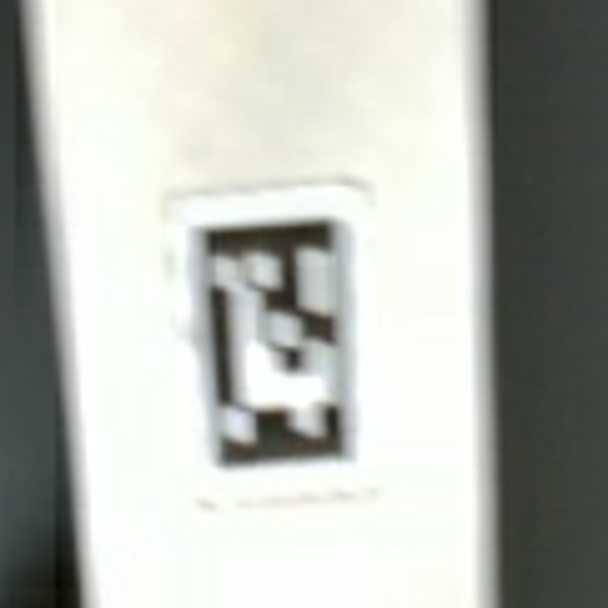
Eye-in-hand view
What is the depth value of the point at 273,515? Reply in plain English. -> Close to 12.1 centimetres.
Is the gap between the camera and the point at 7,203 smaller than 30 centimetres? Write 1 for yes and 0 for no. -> 1
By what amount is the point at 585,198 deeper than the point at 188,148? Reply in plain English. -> The point at 585,198 sits 2.7 centimetres further back.
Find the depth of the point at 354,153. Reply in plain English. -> I'd estimate 11.3 centimetres.
